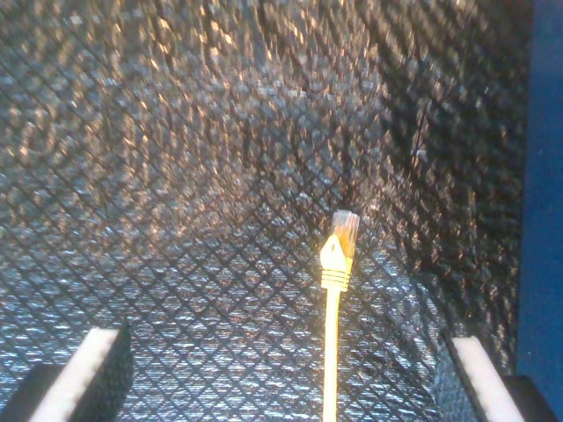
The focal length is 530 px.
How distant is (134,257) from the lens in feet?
0.842

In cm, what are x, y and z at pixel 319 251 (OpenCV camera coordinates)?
(1.5, 2.1, 26.0)

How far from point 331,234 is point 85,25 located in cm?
15.4

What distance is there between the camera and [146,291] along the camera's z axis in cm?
25.6

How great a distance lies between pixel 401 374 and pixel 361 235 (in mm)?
69

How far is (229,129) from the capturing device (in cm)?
25.9

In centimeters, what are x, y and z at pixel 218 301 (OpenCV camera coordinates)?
(-3.3, 4.4, 25.8)

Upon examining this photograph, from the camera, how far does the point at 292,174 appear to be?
26.0 centimetres

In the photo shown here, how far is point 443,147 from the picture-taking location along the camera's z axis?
26.3 cm

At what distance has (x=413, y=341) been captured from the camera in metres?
0.259

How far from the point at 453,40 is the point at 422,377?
0.163m

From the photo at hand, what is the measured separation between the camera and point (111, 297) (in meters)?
0.256

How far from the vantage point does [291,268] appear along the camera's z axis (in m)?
0.259

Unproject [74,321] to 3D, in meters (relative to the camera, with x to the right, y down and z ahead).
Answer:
(-0.101, 0.053, 0.255)

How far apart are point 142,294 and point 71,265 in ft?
0.119

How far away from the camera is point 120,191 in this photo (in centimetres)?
25.7

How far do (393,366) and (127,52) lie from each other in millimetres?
197

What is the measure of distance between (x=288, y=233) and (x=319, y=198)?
0.023 m
